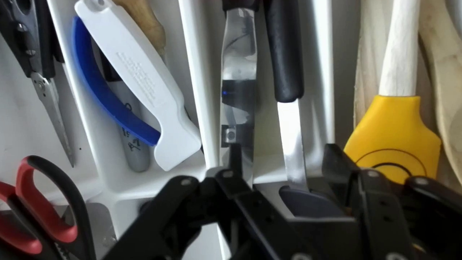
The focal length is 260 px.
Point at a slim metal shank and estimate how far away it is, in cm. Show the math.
Location: (291, 134)
Edges: (288, 103), (295, 181)
Apparent size = sqrt((295 - 288)**2 + (181 - 103)**2) = 78 px
Real size ~ 6.1 cm
Distance from the camera = focal length * real size / apparent size = 260 * 6.1 / 78 = 20.3 cm
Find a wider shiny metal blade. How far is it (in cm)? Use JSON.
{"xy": [239, 54], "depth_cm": 20.5}
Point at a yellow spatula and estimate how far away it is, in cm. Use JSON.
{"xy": [393, 141], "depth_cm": 16.7}
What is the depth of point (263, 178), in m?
0.211
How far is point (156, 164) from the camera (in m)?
0.254
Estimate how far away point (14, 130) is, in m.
0.245
